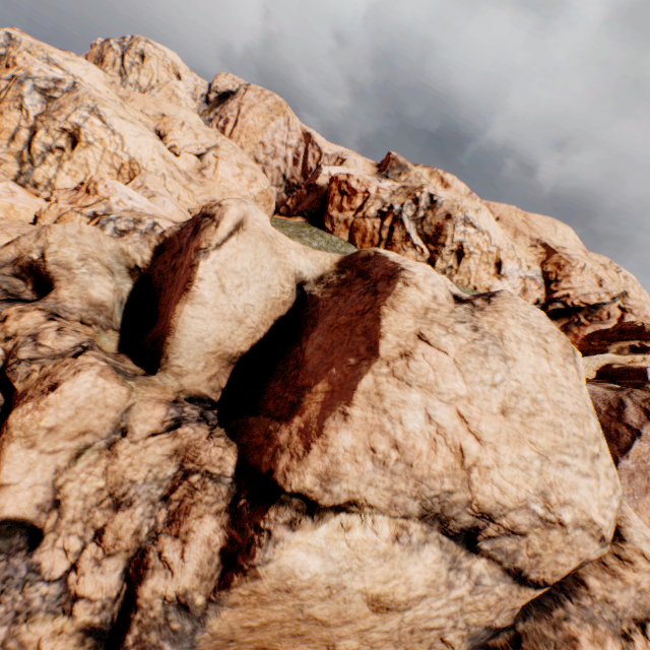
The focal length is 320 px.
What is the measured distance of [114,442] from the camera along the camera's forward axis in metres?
3.12

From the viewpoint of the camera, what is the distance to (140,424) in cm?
332

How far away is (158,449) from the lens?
3.18 metres

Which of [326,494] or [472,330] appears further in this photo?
[472,330]

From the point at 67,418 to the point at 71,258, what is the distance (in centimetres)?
313

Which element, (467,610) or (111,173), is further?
(111,173)

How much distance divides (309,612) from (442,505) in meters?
1.25

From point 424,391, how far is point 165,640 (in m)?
2.66

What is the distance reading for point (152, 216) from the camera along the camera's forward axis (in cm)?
2506

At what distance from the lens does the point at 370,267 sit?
4.95 metres

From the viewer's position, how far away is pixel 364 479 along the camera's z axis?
2.48 m

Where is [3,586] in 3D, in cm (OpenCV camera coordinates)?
(-248, 201, 250)

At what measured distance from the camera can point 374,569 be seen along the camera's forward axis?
7.64 ft

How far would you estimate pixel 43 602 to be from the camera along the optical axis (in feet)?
8.12

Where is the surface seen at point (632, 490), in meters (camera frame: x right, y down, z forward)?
(4.59, 2.46, 4.85)

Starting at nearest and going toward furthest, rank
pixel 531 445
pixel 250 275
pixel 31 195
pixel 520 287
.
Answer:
pixel 531 445 → pixel 250 275 → pixel 31 195 → pixel 520 287

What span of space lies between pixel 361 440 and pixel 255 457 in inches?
39.6

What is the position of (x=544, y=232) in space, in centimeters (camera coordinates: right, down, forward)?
(4457, -1884, 6588)

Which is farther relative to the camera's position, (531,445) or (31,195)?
(31,195)

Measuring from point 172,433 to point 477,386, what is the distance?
303cm

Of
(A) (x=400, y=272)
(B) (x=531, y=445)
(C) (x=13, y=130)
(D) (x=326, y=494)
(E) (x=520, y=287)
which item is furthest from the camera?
(E) (x=520, y=287)

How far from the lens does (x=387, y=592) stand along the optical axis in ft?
7.82

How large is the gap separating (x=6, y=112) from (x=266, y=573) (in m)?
51.7
